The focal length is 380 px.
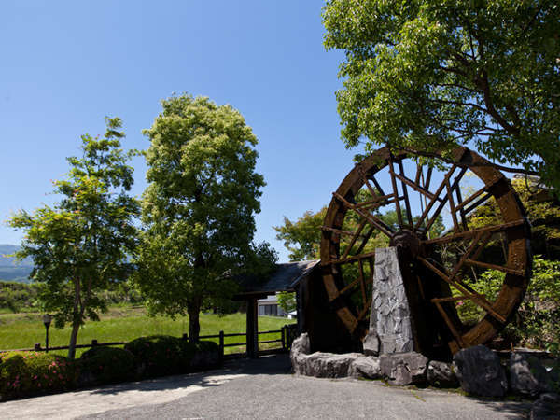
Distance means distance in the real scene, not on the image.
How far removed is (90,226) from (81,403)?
439 cm

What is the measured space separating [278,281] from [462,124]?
7564 mm

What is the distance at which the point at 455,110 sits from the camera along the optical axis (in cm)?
731

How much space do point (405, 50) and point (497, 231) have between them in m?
4.72

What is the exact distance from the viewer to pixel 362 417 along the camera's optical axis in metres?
5.18

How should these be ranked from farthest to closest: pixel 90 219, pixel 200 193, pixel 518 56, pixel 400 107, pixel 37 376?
pixel 200 193, pixel 90 219, pixel 37 376, pixel 400 107, pixel 518 56

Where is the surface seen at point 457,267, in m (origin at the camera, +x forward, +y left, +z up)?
(8.39, -3.89, -1.26)

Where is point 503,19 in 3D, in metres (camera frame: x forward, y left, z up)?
(5.18, -3.03, 2.58)

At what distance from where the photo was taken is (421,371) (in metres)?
7.14

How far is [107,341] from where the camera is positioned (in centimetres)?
1883

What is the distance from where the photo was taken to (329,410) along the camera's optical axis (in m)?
5.57

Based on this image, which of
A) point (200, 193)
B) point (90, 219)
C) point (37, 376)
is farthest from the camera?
point (200, 193)

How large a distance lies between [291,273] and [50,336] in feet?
44.6

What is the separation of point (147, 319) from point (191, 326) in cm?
1255

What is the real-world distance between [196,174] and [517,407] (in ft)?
32.8

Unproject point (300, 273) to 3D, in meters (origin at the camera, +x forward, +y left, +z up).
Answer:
(12.40, -0.65, -2.04)

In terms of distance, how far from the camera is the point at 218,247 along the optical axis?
40.2 ft

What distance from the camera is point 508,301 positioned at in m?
7.78

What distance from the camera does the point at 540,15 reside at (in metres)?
5.06

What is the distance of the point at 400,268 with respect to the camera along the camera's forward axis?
28.0 feet

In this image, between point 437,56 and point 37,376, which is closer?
point 437,56

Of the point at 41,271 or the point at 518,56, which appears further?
the point at 41,271

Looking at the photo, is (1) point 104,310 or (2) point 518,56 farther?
(1) point 104,310
